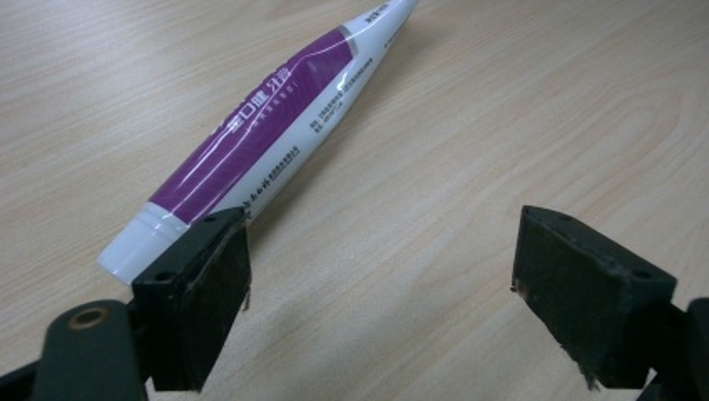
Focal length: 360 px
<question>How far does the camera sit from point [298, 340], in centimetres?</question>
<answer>Approximately 11.8cm.</answer>
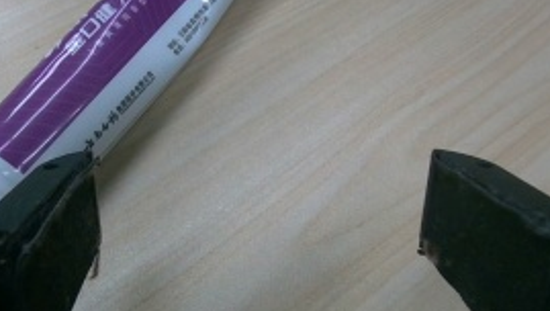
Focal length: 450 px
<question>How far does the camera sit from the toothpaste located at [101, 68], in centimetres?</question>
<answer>Approximately 12.2cm.</answer>
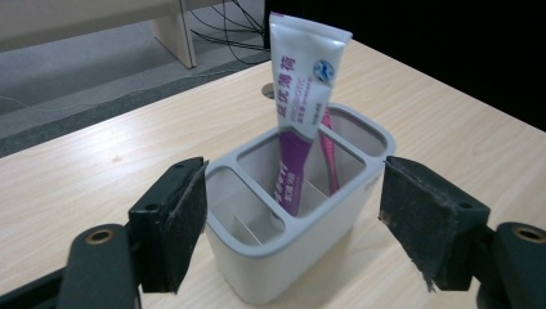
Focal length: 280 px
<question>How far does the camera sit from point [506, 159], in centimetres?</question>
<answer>Approximately 36.6cm.</answer>
